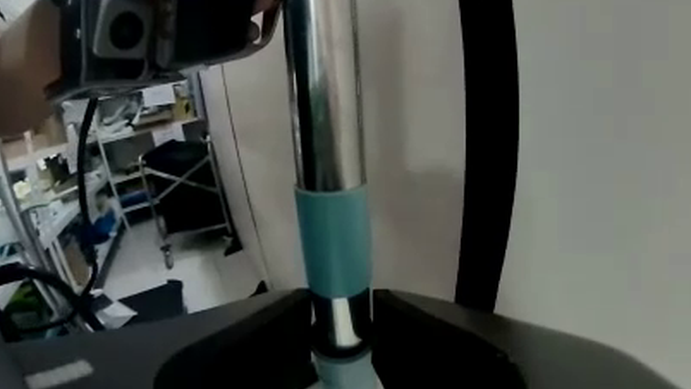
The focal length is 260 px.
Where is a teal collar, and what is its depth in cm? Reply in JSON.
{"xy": [334, 243], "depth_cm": 8.5}
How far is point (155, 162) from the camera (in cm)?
150.5
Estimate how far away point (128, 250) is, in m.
1.802
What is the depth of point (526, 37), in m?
0.091
